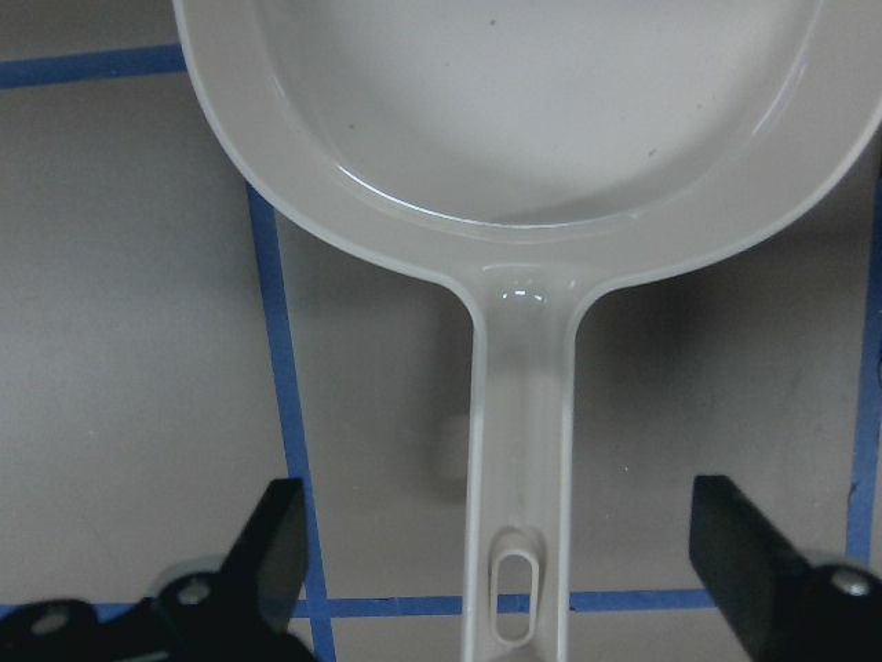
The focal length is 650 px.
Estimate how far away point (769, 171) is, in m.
0.212
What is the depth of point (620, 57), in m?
0.234
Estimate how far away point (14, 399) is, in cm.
27.8
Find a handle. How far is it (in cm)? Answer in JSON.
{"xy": [525, 317], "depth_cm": 20.2}
